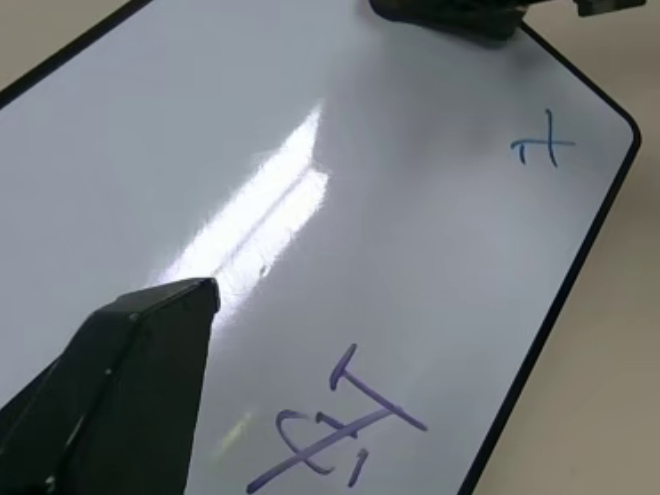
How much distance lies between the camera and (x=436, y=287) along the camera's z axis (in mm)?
268

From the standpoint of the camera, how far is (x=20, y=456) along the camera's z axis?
0.064m

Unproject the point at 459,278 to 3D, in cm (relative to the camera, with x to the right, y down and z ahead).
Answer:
(5.1, 1.2, 27.3)

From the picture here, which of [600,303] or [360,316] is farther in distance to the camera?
[600,303]

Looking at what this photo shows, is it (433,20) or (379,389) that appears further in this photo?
(433,20)

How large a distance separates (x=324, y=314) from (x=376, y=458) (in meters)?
0.052

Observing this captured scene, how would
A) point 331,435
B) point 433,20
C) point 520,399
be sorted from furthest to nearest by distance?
1. point 433,20
2. point 520,399
3. point 331,435

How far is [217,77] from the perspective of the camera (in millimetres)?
271

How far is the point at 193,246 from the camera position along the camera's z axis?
23.9cm

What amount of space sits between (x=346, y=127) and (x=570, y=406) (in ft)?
0.461

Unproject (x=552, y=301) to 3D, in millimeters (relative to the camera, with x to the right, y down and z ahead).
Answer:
(93, 23, 285)

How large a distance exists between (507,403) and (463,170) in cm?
10.0

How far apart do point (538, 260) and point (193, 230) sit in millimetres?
144

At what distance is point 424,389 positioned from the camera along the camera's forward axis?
0.814ft

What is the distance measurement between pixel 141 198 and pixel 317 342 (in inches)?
3.00

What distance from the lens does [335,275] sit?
0.254m

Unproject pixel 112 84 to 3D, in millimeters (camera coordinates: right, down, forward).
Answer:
(-76, -57, 254)

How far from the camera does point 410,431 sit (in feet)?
0.785

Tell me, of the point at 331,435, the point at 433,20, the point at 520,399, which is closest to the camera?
the point at 331,435

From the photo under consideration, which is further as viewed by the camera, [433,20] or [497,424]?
[433,20]

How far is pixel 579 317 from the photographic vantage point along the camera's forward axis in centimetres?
28.9

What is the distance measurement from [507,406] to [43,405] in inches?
8.47

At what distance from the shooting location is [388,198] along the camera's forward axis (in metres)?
0.277
